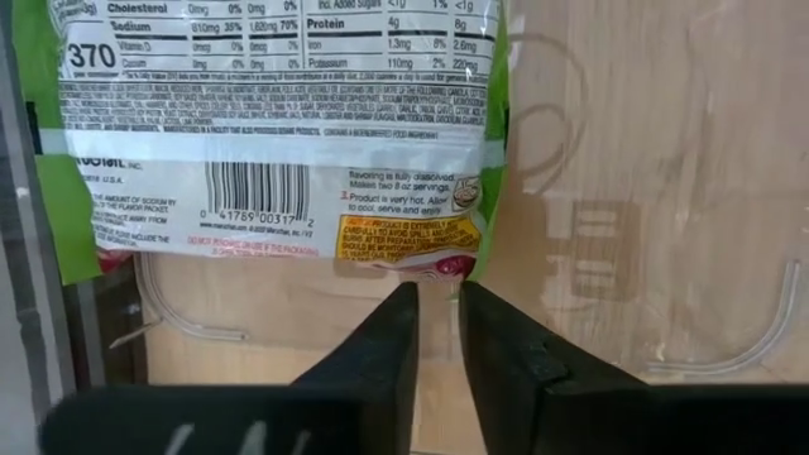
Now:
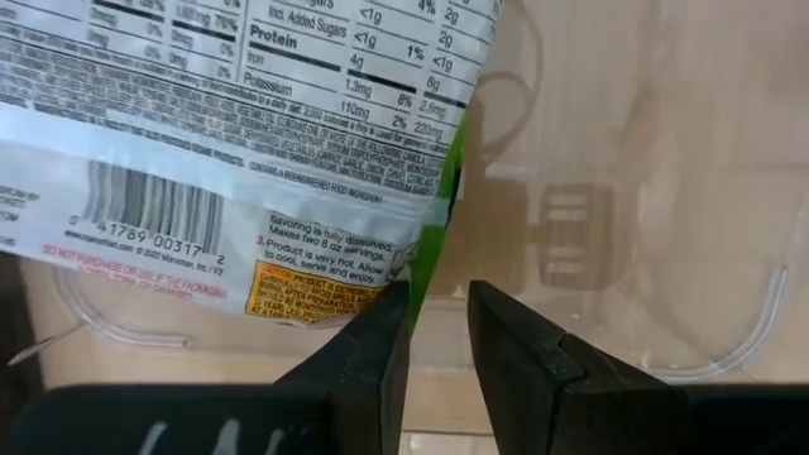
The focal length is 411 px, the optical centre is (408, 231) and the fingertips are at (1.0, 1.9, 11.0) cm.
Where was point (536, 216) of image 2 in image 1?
[567, 231]
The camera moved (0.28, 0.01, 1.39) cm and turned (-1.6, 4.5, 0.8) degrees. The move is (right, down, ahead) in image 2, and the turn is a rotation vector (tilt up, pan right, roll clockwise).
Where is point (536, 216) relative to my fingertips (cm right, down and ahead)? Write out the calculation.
In image 1: (567, 231)
Lens distortion: small
Without the rotation = (567, 231) rotated by (1.6, -4.5, -0.8) degrees = (531, 218)
Parallax in x = 531 - 536 = -5 px, too small to triangulate
Depth: about 12.0 cm
Right of the camera = (x - centre x) * depth / focal length = (536 - 408) * 12.0 / 411 = 3.7 cm
Down from the camera = (y - centre y) * depth / focal length = (216 - 231) * 12.0 / 411 = -0.4 cm
Offset = (right, down, depth) - fingertips = (3.7, -0.4, 12.0) - (1.0, 1.9, 11.0) = (2.7, -2.3, 1.0) cm
Between the fingers? no
